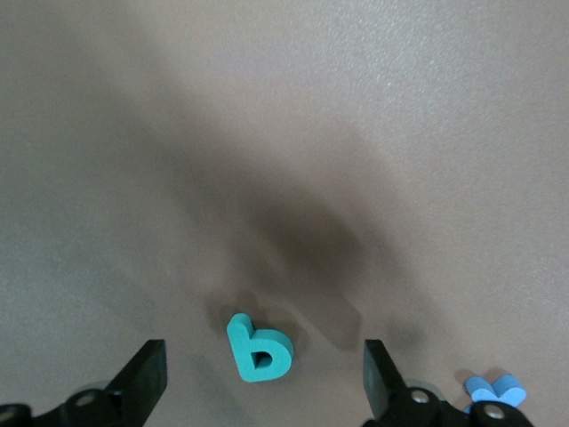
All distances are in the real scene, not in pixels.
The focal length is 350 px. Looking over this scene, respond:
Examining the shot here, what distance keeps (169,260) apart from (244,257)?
0.112 feet

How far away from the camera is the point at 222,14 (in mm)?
123

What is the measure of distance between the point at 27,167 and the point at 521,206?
0.664 ft

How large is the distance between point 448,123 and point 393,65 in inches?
1.15

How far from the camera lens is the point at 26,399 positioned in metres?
0.182

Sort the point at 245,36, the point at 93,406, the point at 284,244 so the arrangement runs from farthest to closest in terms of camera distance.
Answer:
the point at 284,244 → the point at 245,36 → the point at 93,406

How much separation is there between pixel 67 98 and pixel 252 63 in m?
0.076

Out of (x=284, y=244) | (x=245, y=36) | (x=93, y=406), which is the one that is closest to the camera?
(x=93, y=406)

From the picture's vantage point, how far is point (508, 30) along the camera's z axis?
116 millimetres

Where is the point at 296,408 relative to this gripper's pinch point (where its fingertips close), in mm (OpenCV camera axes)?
(15, 31, 2)

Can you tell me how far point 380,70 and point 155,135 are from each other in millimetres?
90

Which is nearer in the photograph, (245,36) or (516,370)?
(245,36)

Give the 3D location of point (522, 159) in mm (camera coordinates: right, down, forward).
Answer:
(87, -21, 127)

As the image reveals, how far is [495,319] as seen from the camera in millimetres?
144

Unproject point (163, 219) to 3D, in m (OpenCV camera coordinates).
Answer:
(-0.053, 0.001, 0.146)

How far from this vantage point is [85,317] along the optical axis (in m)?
0.164

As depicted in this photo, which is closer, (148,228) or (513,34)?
(513,34)

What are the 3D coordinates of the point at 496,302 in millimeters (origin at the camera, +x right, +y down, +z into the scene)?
(87, 35, 142)

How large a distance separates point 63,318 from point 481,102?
0.671ft

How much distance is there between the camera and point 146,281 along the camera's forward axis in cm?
15.5

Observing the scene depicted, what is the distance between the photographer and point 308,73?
126 millimetres

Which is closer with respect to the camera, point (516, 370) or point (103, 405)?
point (103, 405)

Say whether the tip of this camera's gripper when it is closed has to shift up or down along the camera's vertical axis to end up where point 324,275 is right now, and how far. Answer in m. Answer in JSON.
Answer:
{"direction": "up", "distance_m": 0.038}

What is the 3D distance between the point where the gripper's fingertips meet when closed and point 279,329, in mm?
16

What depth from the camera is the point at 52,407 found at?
0.182 meters

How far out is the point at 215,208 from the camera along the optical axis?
0.143 metres

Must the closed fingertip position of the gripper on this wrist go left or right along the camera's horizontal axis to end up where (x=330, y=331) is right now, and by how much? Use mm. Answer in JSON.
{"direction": "right", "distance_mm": 30}
